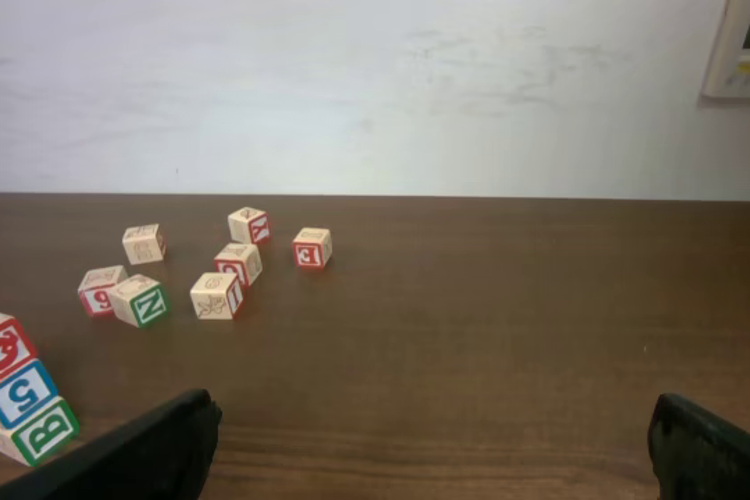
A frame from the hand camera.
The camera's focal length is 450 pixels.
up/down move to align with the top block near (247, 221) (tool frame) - Down: 10.5 cm
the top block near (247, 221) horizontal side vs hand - Left
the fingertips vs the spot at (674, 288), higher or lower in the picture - Lower
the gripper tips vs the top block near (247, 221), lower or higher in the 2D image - Lower
